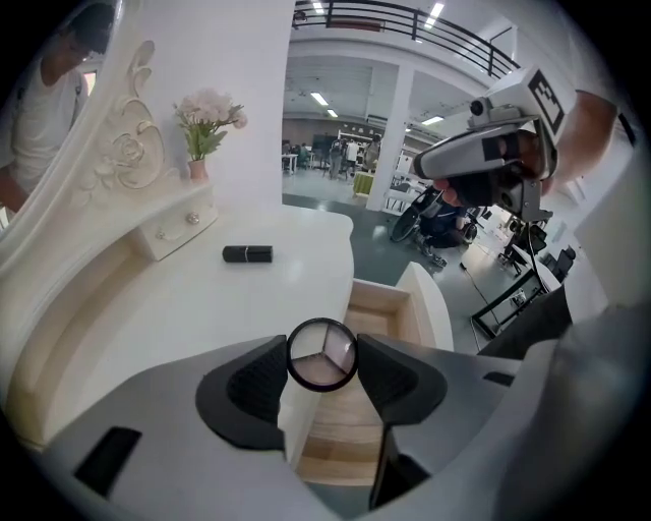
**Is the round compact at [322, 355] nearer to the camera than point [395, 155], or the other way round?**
It looks like the round compact at [322, 355] is nearer.

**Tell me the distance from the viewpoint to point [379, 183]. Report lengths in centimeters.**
I'd say 228.4 centimeters.

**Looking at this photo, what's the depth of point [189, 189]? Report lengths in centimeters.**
The depth is 21.0 centimeters.

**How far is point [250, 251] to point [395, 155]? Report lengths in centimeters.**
Straight line: 263.6 centimeters.

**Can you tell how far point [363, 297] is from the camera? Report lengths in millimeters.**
It's about 323 millimeters away.

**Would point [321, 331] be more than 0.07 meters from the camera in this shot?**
yep

